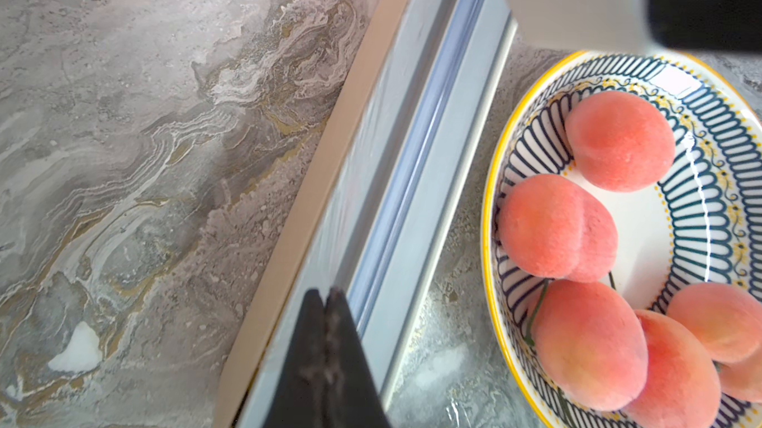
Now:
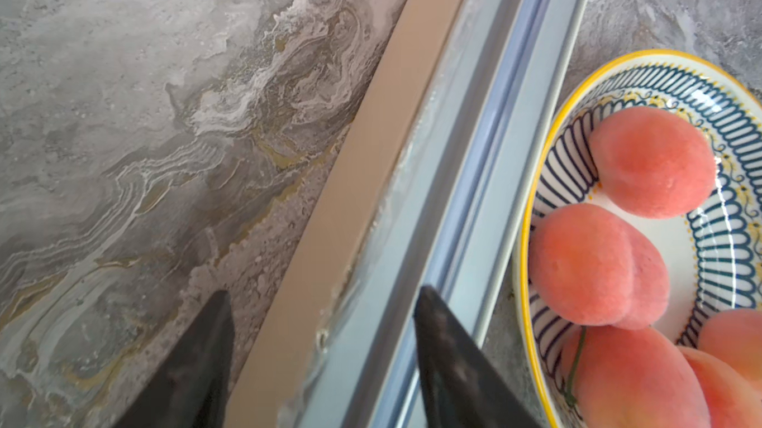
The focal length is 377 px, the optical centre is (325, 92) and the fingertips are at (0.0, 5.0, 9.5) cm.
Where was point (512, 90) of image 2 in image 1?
[451, 75]
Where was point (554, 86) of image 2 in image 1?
[495, 68]
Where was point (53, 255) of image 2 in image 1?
[104, 192]
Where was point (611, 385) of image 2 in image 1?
[561, 328]
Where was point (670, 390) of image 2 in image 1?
[610, 332]
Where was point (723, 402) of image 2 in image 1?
[669, 353]
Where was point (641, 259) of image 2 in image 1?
[590, 219]
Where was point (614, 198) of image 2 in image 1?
[584, 173]
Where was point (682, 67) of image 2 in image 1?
[657, 56]
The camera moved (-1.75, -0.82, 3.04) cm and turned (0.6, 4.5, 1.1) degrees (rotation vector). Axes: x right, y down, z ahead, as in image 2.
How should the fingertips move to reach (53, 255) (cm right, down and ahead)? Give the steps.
In image 1: (104, 192)
Lens distortion: small
With the camera's turn undone = (104, 192) rotated by (-0.6, -4.5, -1.1) degrees = (64, 206)
Shift in y = 206 - 255 = -49 px
Pixels from centre = 206 - 92 = 114 px
Depth = (focal length × move down - pixels from centre × move ahead) / shift = (377 × (-0.82) - 114 × 3.04) / (-49) = (-309.14 - 346.56) / (-49) = -655.7 / (-49) = 13.4 cm
Right of the camera ≈ -9.7 cm
Down from the camera ≈ 5.4 cm
Offset = (right, down, depth) - fingertips = (-9.7, 5.4, 13.4) - (0.0, 5.0, 9.5) = (-9.7, 0.4, 3.9) cm
Would the fingertips close on that exact spot? no
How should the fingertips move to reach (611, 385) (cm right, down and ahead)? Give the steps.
In image 1: (561, 328)
Lens distortion: small
With the camera's turn undone = (561, 328) rotated by (-0.6, -4.5, -1.1) degrees = (527, 319)
Shift in x = 527 - 611 = -84 px
Pixels from centre = 527 - 325 = 202 px
Depth = (focal length × move right - pixels from centre × move ahead) / shift = (377 × (-1.75) - 202 × 3.04) / (-84) = (-659.75 - 614.08) / (-84) = -1273.83 / (-84) = 15.2 cm
Right of the camera ≈ 11.6 cm
Down from the camera ≈ 11.2 cm
Offset = (right, down, depth) - fingertips = (11.6, 11.2, 15.2) - (0.0, 5.0, 9.5) = (11.6, 6.2, 5.7) cm
Would the fingertips close on that exact spot? no
